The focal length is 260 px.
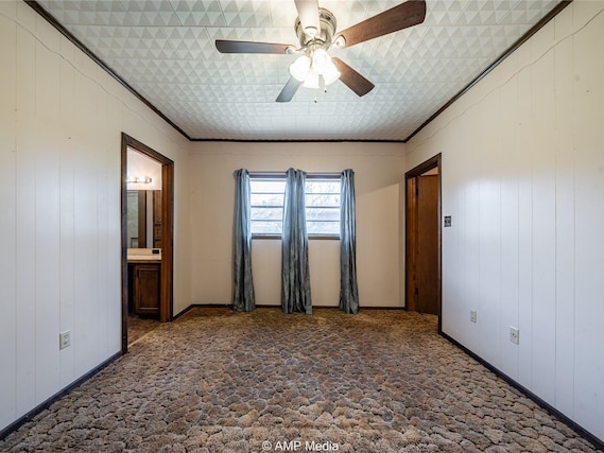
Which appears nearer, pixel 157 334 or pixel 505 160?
pixel 505 160

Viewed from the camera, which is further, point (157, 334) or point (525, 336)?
point (157, 334)

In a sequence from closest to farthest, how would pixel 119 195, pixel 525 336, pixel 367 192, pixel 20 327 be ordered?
pixel 20 327 → pixel 525 336 → pixel 119 195 → pixel 367 192

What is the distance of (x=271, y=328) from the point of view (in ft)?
10.2

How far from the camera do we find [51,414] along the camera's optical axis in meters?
1.61

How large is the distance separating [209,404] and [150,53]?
2592mm

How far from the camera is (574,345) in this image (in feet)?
4.98

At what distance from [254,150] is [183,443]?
344 centimetres

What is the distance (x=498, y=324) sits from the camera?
6.90ft

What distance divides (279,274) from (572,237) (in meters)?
3.13

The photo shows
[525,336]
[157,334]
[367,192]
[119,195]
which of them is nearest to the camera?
[525,336]

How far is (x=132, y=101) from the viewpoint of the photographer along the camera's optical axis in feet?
8.37

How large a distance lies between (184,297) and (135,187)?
1776mm

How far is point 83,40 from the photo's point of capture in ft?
6.20

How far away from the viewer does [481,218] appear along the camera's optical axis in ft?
7.60

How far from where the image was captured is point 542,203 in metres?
1.71

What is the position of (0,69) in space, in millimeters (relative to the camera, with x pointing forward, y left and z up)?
(1420, 1652, 860)

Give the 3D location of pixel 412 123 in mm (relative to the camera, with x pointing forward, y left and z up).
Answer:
(3310, -1393, 1300)

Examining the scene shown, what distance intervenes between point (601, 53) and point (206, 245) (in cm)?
415

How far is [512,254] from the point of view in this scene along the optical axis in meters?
1.97

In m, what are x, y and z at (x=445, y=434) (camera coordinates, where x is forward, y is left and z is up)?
(1.49, -0.82, -1.19)

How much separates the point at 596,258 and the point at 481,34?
158cm
